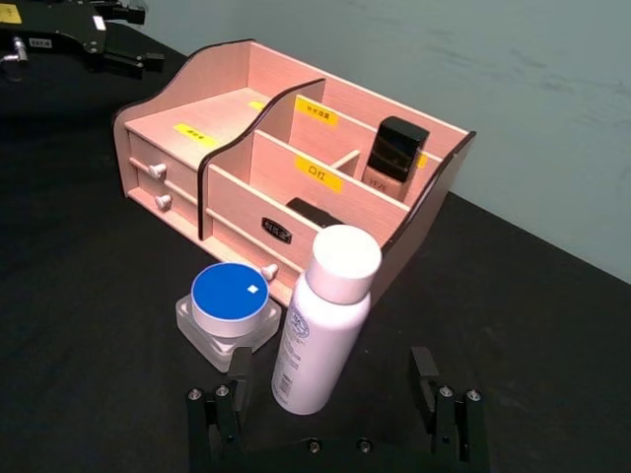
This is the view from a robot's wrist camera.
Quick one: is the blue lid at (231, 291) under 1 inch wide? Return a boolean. False
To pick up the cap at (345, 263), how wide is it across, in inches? 1.2 inches
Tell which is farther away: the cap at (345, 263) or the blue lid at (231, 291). The blue lid
